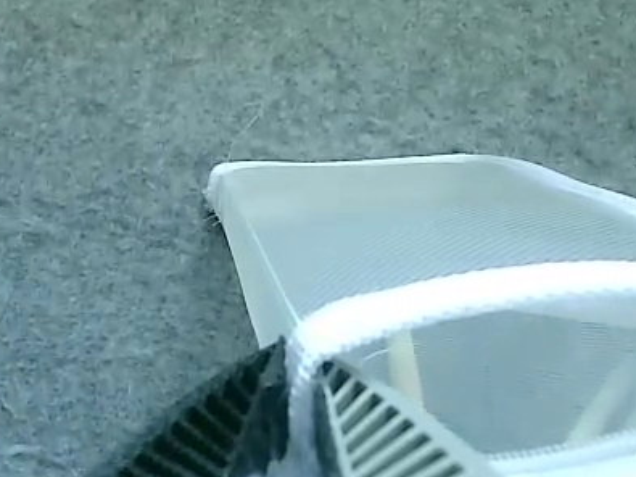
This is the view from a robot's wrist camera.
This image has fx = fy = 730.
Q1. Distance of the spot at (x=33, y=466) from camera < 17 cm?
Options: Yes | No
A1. No

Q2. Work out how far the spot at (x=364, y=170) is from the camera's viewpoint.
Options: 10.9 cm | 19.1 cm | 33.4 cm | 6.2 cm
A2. 33.4 cm

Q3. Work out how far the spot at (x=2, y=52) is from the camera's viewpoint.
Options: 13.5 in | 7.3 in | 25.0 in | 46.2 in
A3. 13.5 in

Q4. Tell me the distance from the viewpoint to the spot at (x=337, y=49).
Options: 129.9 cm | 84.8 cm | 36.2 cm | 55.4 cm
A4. 36.2 cm

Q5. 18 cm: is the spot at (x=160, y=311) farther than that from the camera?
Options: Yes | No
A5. Yes

